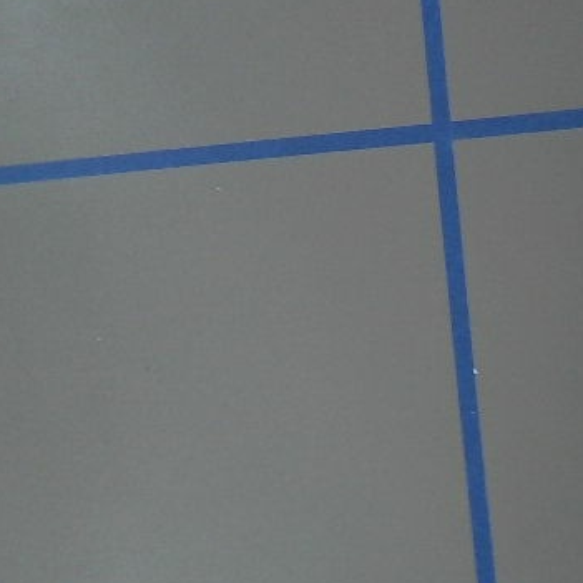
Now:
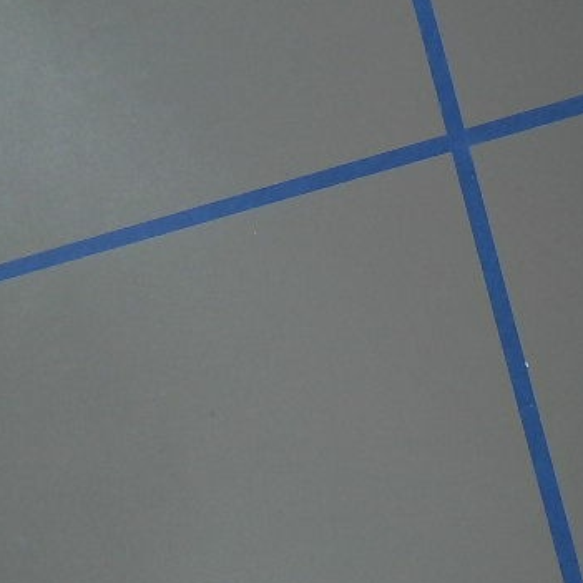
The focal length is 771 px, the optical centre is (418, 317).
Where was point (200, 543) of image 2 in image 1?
[114, 497]
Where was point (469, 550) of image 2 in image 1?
[387, 543]
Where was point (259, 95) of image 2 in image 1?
[245, 45]
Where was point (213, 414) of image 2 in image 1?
[147, 369]
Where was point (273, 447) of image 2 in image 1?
[205, 412]
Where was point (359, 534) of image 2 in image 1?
[280, 511]
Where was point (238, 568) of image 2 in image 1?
[151, 528]
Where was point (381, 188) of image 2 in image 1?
[356, 166]
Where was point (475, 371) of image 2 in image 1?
[423, 368]
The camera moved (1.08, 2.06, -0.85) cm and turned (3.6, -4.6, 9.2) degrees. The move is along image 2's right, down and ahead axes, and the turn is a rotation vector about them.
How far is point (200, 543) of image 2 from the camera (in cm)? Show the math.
Same point in image 1: (114, 497)
Lens distortion: small
Without the rotation = (114, 497) rotated by (-3.6, 4.6, -9.2) degrees = (214, 585)
Shift in y = 585 - 543 = 42 px
Pixels from centre = 585 - 317 = 268 px
Depth = (focal length * move down - pixels from centre * move ahead) / shift = (771 * 2.06 - 268 * (-0.85)) / 42 = (1588.26 - (-227.8)) / 42 = 1816.06 / 42 = 43.2 cm
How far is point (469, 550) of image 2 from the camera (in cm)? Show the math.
Same point in image 1: (387, 543)
Lens distortion: small
Without the rotation = (387, 543) rotated by (-3.6, 4.6, -9.2) degrees = (490, 594)
Shift in y = 594 - 550 = 44 px
Pixels from centre = 594 - 317 = 277 px
Depth = (focal length * move down - pixels from centre * move ahead) / shift = (771 * 2.06 - 277 * (-0.85)) / 44 = (1588.26 - (-235.45)) / 44 = 1823.71 / 44 = 41.4 cm
